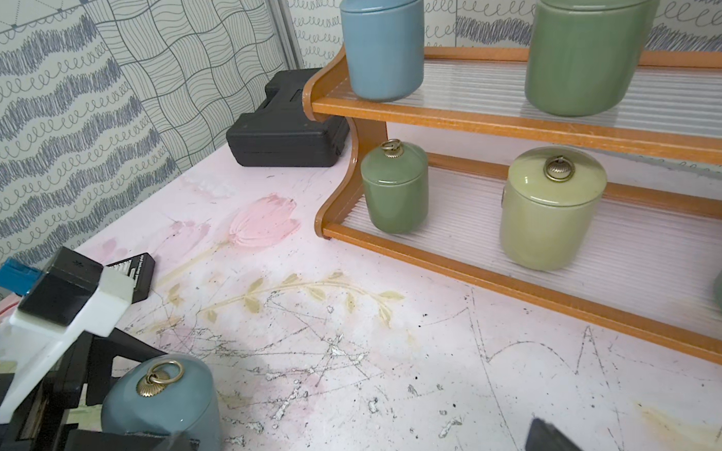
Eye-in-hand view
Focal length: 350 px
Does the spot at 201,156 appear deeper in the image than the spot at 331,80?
yes
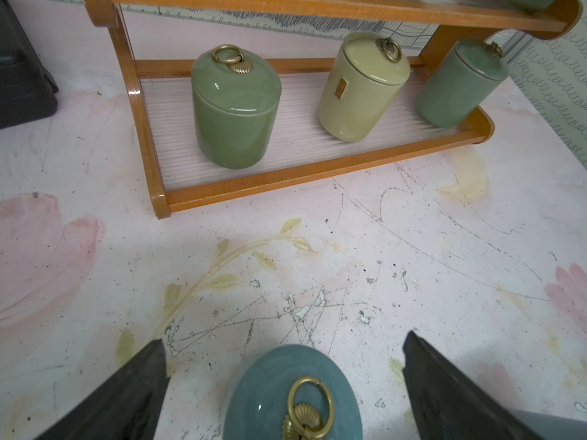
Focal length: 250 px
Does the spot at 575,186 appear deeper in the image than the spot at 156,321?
yes
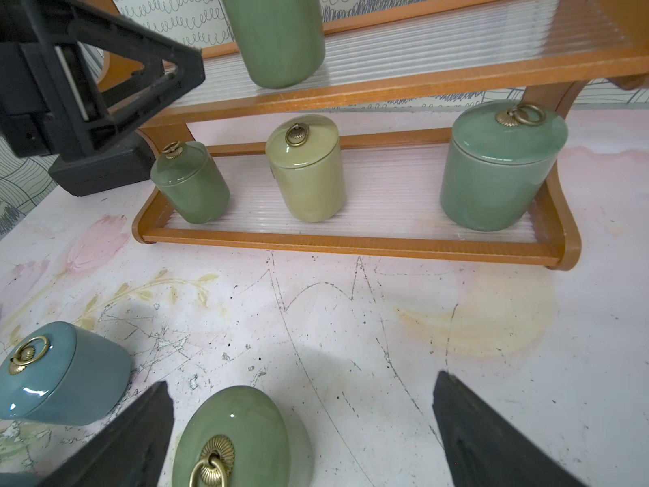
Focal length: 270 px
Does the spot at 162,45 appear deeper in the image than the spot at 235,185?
no
